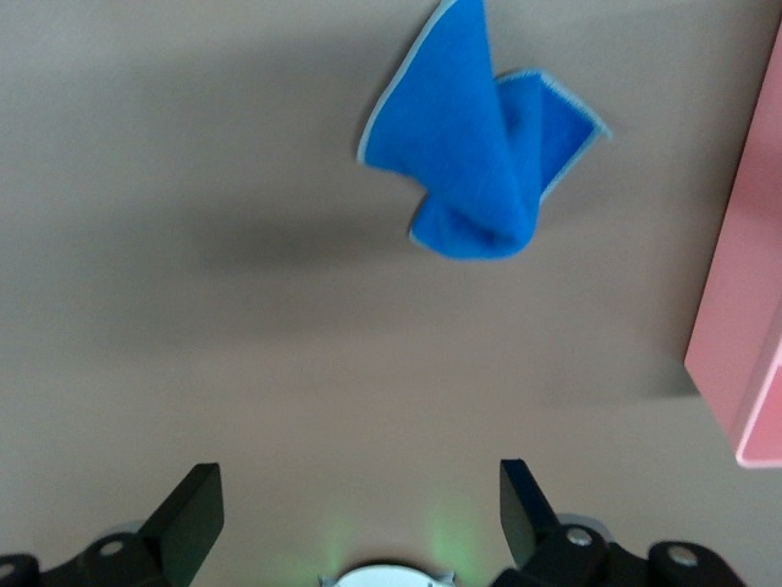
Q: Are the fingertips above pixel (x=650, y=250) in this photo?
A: no
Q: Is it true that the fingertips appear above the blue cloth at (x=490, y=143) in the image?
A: no
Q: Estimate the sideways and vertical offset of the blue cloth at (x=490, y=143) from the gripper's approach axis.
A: right by 6.7 cm; up by 13.3 cm
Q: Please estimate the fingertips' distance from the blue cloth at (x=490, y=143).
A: 19.0 cm
